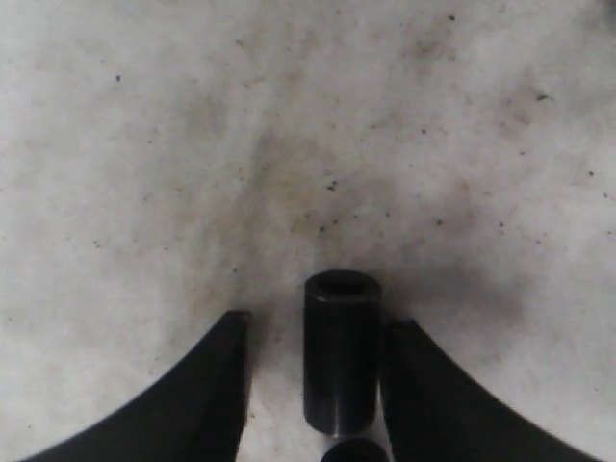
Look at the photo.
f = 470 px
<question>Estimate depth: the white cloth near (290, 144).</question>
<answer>About 4.4 in.</answer>
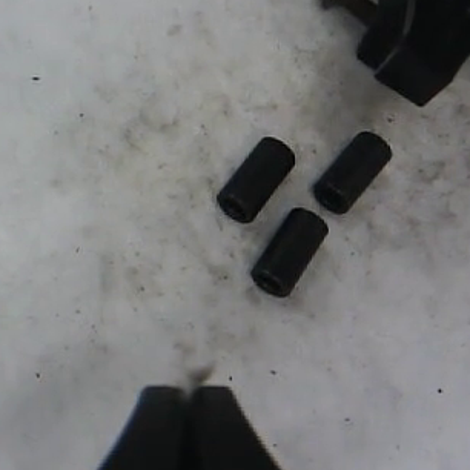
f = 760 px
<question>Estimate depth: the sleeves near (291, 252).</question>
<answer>About 11.7 in.</answer>
